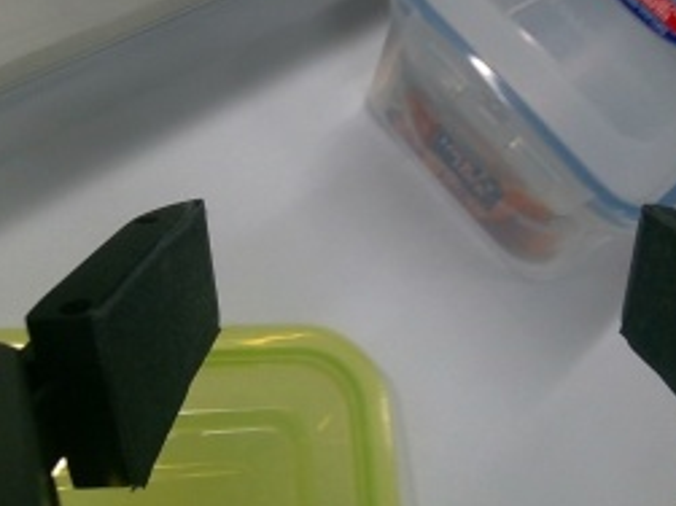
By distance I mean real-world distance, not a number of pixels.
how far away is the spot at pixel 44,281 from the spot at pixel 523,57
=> 17.4 centimeters
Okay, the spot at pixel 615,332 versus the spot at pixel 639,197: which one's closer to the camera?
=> The spot at pixel 639,197
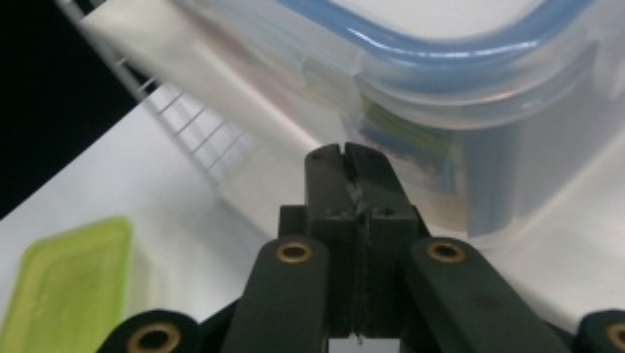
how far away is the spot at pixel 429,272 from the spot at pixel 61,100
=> 90.7 centimeters
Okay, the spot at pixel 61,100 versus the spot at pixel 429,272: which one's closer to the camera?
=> The spot at pixel 429,272
